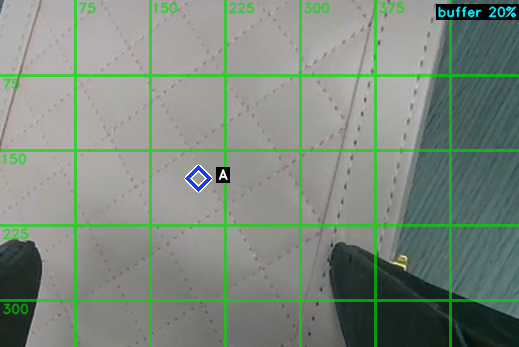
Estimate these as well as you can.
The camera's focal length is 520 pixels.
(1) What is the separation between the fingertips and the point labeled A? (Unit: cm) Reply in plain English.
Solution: The gap from the gripper tips to the point labeled A is around 3.0 cm.
